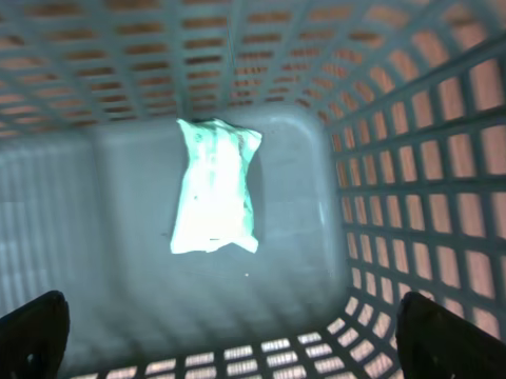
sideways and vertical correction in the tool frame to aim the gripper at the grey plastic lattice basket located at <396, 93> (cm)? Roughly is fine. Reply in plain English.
To center the grey plastic lattice basket located at <396, 93> on the tool axis, the gripper moves 12cm right and 3cm up.

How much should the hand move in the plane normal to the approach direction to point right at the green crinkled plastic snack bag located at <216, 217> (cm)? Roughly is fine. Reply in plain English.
The alignment correction needed for the green crinkled plastic snack bag located at <216, 217> in gripper coordinates is 1cm left and 9cm down.

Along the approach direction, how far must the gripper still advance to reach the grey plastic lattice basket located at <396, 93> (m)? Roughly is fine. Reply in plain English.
The approach depth from the fingertips to the grey plastic lattice basket located at <396, 93> is about 0.18m.

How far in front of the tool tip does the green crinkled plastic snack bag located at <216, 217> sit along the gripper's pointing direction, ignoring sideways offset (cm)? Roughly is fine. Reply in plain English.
Ignoring sideways offset, the green crinkled plastic snack bag located at <216, 217> is ahead of the fingertips along the gripper's pointing direction by 20cm.

